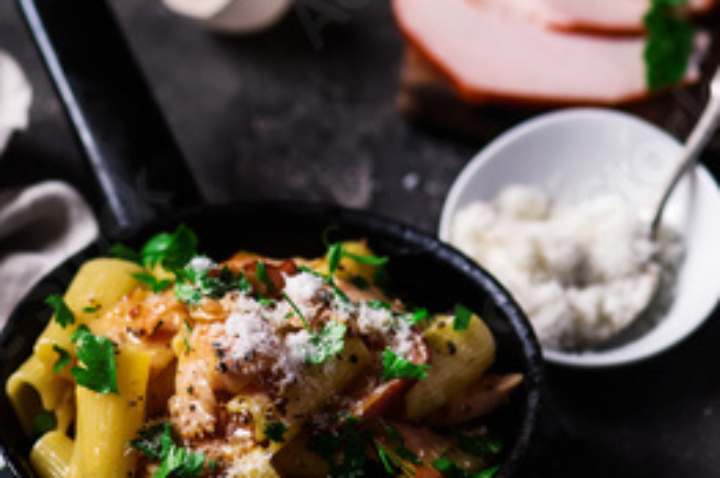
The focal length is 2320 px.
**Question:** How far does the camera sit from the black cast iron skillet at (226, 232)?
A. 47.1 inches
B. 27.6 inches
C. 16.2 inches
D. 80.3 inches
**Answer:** B.

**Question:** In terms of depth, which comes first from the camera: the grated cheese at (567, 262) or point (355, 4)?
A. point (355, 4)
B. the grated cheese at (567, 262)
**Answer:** B.

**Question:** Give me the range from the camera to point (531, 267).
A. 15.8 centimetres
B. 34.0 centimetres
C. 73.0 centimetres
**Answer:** C.

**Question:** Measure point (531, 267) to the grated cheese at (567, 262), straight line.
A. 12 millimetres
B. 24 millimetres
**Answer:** A.

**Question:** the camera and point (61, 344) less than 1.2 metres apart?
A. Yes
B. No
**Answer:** A.

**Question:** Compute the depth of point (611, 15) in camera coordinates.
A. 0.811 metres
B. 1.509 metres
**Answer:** A.

